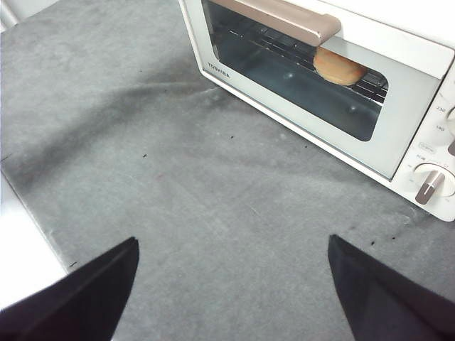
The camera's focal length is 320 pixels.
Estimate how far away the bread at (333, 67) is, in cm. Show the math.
Physical size ≈ 4.8 cm
Edges: (313, 59), (359, 79)
Apparent size = √((359 − 313)² + (79 − 59)²) = 50 px
Distance from the camera = focal length × physical size ÷ apparent size = 320 × 4.8 ÷ 50 = 30.7 cm
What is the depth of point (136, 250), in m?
0.121
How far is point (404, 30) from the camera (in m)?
0.211
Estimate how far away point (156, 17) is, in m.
0.615
